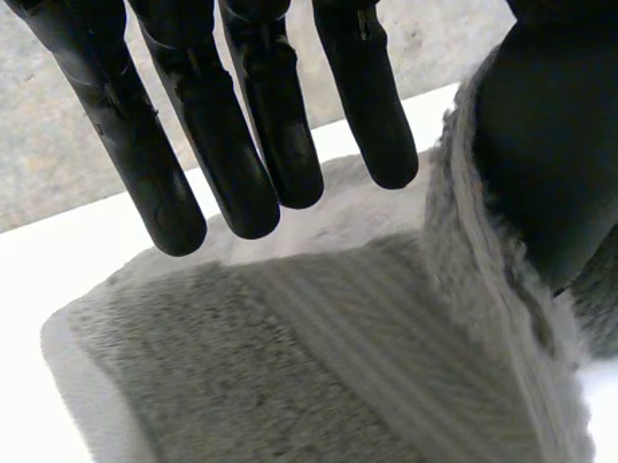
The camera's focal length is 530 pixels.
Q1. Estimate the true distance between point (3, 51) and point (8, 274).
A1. 25.4 centimetres

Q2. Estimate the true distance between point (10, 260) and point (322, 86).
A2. 41.1 centimetres

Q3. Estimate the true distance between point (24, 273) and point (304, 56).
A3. 40.6 centimetres

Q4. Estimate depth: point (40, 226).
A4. 61.1 centimetres

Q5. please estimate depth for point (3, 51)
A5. 59.0 centimetres

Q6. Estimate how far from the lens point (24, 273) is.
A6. 49.5 centimetres

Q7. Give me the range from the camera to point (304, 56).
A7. 67.4 centimetres

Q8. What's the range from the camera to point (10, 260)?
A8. 54.0 centimetres

